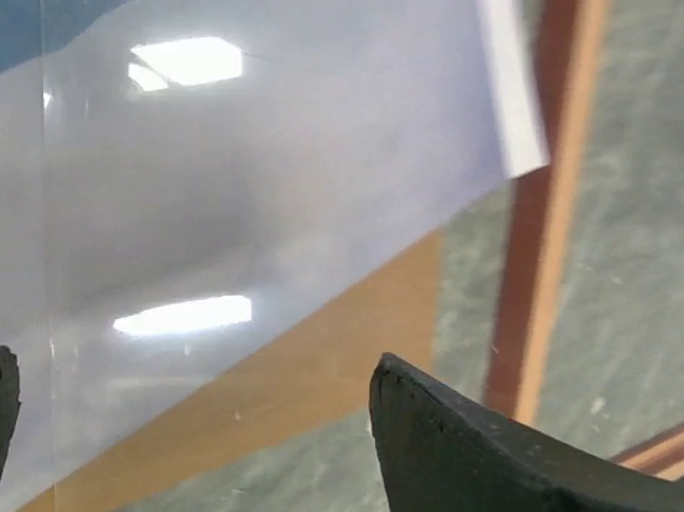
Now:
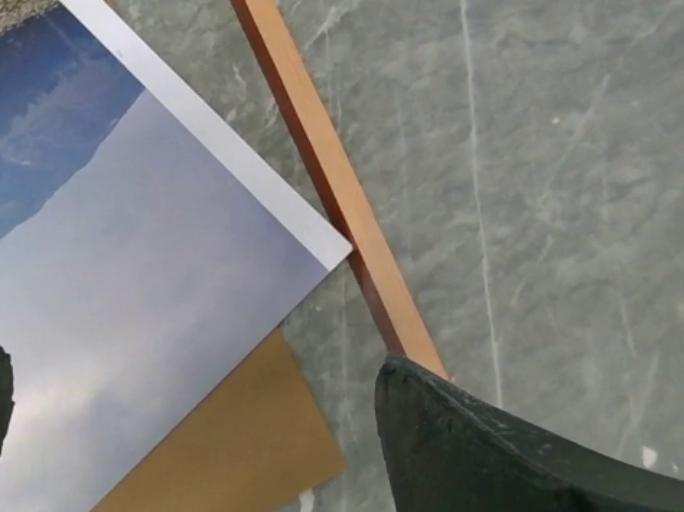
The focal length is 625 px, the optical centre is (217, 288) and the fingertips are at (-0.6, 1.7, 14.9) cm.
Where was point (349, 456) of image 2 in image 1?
[435, 363]
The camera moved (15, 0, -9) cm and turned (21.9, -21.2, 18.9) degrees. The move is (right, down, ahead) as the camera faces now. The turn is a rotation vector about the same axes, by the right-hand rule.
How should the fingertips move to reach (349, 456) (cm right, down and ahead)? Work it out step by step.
In image 1: (435, 363)
Lens distortion: small
Corrected for the turn = (435, 363) rotated by (-21.9, 21.2, -18.9) degrees = (868, 527)
Disparity in x = 868 - 349 = 519 px
Pixels from centre = 868 - 217 = 651 px
Depth = (focal length · move right - pixels from centre · move ahead) / disparity = (625 · 15 - 651 · (-9)) / 519 = (9375 - (-5859)) / 519 = 15234 / 519 = 29.4 cm
Right of the camera = (x - centre x) · depth / focal length = (349 - 217) · 29.4 / 625 = 6.2 cm
Down from the camera = (y - centre y) · depth / focal length = (456 - 288) · 29.4 / 625 = 7.9 cm
Offset = (right, down, depth) - fingertips = (6.2, 7.9, 29.4) - (-0.6, 1.7, 14.9) = (6.8, 6.2, 14.5) cm
Between the fingers? no
